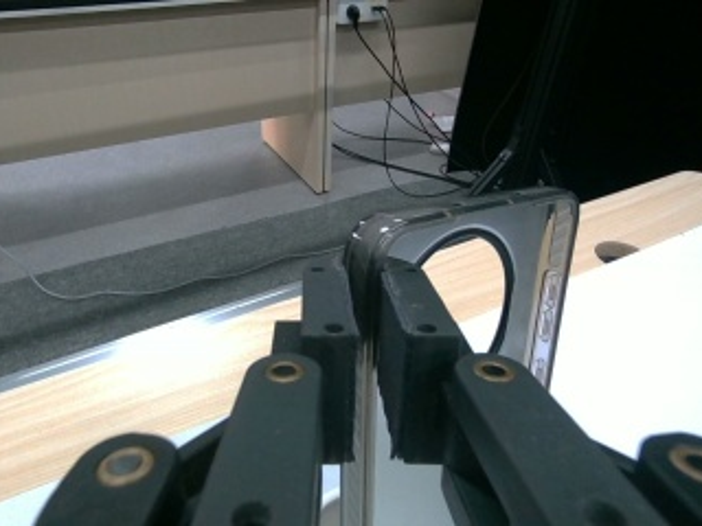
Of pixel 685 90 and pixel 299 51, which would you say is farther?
pixel 299 51

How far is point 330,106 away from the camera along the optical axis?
1.63 meters

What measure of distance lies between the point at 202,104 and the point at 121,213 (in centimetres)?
56.0

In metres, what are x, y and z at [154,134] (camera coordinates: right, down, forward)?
(-0.603, -0.393, 1.420)

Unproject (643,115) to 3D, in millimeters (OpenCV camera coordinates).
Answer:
(720, -366, 1218)

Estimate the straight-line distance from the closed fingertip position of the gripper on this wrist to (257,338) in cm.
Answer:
26.0

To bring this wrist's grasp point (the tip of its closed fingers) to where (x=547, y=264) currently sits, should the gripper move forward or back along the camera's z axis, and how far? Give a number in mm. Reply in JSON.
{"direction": "forward", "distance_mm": 25}

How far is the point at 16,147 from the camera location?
4.110ft

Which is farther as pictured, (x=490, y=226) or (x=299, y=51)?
(x=299, y=51)

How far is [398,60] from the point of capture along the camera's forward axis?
1.64 m

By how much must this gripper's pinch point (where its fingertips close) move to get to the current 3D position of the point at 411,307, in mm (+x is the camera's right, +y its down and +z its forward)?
(9, 0, -29)

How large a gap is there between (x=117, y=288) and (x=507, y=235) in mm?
1462

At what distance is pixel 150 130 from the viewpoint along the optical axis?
1.41 metres

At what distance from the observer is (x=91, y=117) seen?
1.30m

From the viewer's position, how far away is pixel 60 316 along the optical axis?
50.84 inches

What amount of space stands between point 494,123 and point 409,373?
5.184 ft

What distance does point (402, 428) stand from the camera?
83mm

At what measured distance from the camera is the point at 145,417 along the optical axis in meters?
0.30

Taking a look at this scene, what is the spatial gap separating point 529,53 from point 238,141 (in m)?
1.33

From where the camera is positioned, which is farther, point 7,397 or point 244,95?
point 244,95

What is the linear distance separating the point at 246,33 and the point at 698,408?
141.6 centimetres

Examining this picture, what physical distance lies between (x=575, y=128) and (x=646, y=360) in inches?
48.20

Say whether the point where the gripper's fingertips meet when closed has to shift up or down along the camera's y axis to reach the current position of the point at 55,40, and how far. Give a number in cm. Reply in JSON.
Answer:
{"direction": "up", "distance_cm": 57.5}

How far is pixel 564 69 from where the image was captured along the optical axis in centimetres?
131.7

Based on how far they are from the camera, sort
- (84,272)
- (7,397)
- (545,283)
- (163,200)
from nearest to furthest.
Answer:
(545,283)
(7,397)
(84,272)
(163,200)

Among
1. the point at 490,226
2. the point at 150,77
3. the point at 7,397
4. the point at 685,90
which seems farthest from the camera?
the point at 150,77

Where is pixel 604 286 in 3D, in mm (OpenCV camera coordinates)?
(205, 19, 399)
